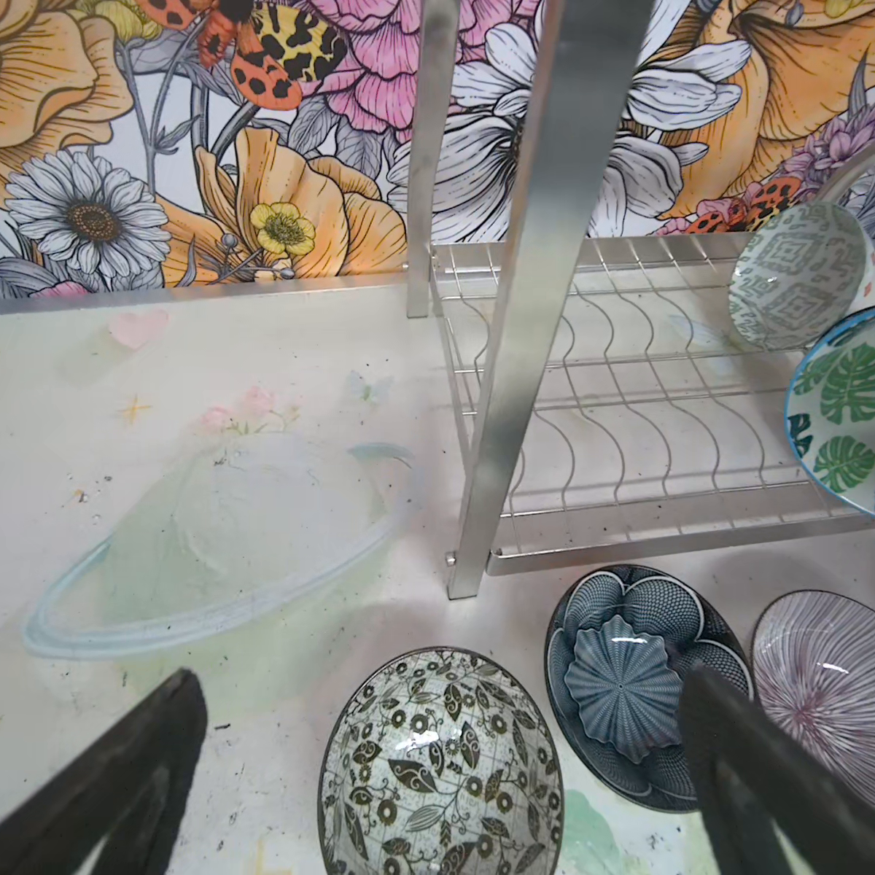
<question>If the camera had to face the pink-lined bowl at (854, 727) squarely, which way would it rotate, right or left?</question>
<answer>right</answer>
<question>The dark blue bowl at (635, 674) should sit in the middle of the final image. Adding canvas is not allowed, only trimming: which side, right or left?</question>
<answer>left</answer>
